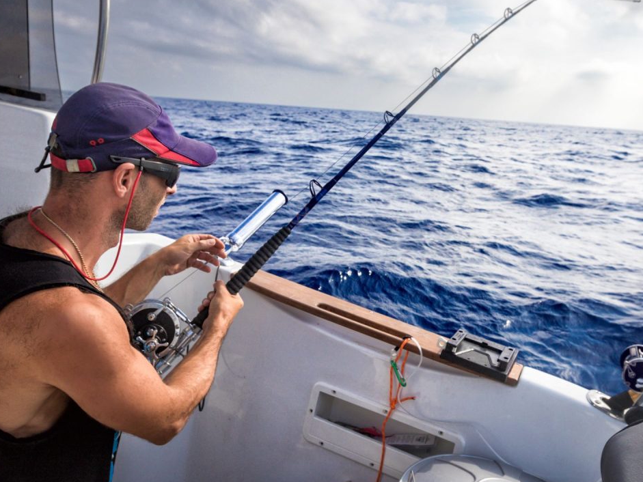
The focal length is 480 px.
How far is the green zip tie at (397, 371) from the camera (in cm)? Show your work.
Endpoints: (391, 358), (404, 387)
True size ≈ 9.8 cm
Size in pixels = sqrt((404 - 391)^2 + (387 - 358)^2) = 32 px
Depth = focal length * true size / size in pixels = 480 * 9.8 / 32 = 147.0 cm
